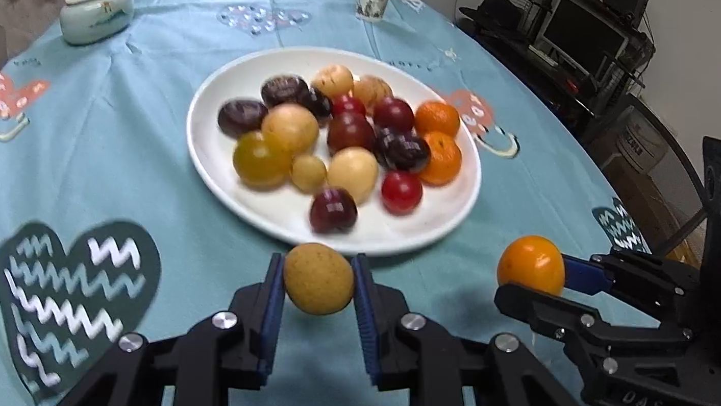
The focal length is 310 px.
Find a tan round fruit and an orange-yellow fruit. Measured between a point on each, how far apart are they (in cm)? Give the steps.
Tan round fruit: at (319, 286), depth ≈ 10.3 cm
Orange-yellow fruit: at (531, 271), depth ≈ 11.6 cm
Difference across the image ≈ 9.8 cm
Depth difference = 11.6 − 10.3 = 1.3 cm
Straight-line distance = √(difference across the image² + depth difference²) = √(9.8² + 1.3²) = 9.9 cm
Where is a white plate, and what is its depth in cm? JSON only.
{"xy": [210, 123], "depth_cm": 25.0}
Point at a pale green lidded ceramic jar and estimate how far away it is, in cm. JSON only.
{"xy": [96, 9], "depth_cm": 33.3}
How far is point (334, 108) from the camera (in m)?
0.278
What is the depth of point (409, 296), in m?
0.194
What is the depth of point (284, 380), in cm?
14.7
